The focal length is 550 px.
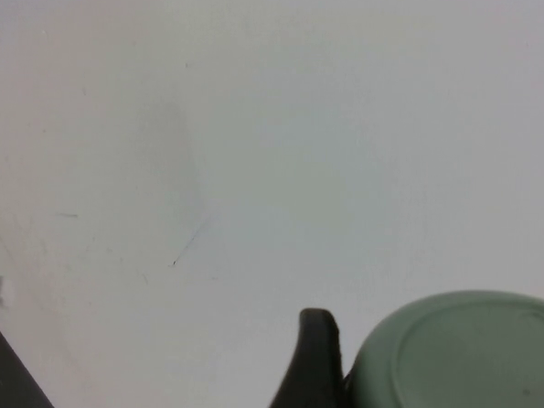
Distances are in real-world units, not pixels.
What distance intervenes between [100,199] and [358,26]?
351mm

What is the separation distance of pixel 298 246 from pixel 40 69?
34.6 cm

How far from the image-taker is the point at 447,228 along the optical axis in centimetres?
65.8

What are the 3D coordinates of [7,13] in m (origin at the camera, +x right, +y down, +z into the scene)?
(-0.255, -0.184, 0.542)

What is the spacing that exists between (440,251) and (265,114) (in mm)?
271

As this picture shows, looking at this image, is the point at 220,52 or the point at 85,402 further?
the point at 85,402

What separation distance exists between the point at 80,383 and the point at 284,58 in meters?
0.559

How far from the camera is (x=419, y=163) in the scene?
61.8 centimetres

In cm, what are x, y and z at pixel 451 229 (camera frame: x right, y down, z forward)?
(21.1, 3.0, 65.8)

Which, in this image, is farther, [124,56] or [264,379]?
[264,379]

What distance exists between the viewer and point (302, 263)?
694mm

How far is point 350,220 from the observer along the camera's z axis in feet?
2.161

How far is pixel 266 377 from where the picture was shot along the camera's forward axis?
0.796 meters

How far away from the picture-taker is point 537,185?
62.3 centimetres

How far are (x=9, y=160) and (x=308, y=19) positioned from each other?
36.5 centimetres

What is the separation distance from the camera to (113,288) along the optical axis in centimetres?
72.4

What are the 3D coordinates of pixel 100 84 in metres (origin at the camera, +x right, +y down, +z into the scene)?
(-0.178, -0.124, 0.581)

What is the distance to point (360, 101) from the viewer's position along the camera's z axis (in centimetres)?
58.5

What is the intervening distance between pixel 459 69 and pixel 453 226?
18.8cm

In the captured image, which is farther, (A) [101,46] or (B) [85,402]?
(B) [85,402]

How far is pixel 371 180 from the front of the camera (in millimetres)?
631
